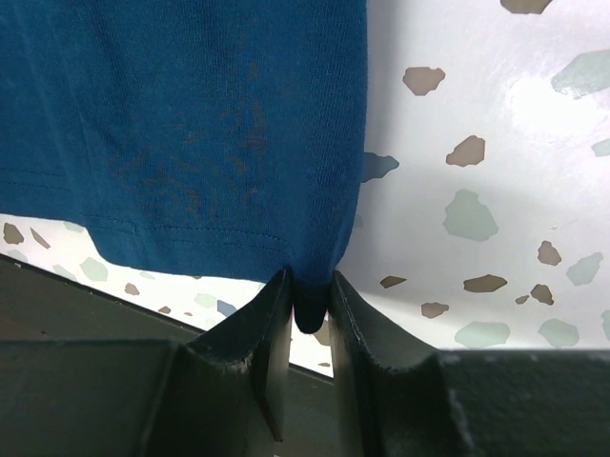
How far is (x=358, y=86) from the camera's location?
0.097 metres

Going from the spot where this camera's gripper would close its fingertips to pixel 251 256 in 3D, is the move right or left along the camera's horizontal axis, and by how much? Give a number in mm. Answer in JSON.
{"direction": "left", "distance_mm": 23}

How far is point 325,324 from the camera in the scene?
0.555 feet

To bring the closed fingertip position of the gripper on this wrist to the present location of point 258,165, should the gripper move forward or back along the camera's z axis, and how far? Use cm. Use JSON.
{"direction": "back", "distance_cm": 2.6}

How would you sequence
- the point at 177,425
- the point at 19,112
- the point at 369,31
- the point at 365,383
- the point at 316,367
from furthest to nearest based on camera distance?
1. the point at 316,367
2. the point at 19,112
3. the point at 369,31
4. the point at 365,383
5. the point at 177,425

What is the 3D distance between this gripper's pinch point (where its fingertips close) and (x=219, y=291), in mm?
52

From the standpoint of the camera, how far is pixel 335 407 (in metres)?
0.208

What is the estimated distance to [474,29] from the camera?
0.087 m

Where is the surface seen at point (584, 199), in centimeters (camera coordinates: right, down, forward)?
(7.6, -1.0, 10.3)

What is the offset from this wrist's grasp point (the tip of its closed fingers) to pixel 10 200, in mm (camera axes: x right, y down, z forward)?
(-134, -33, 16)

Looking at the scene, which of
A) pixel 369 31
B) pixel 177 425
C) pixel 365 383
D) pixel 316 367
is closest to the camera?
pixel 177 425

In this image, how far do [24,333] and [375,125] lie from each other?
298 mm

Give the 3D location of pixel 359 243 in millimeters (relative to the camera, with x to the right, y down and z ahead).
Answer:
(17, 3, 136)

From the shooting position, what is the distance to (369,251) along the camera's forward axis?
0.450ft

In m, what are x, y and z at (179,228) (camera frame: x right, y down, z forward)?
(-0.051, -0.002, 0.144)

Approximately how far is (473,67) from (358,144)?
0.034m

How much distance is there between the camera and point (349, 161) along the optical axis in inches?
4.24

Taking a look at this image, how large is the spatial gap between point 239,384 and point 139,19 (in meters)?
0.102

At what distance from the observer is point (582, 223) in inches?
4.24

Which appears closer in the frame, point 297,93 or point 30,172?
point 297,93

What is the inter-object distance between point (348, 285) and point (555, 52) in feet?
0.275

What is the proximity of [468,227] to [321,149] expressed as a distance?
53mm

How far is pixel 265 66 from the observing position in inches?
4.09

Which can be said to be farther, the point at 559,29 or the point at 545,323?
the point at 545,323

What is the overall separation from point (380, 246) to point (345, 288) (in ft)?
0.074

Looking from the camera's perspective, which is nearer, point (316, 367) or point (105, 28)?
point (105, 28)

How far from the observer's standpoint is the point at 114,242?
0.154 metres
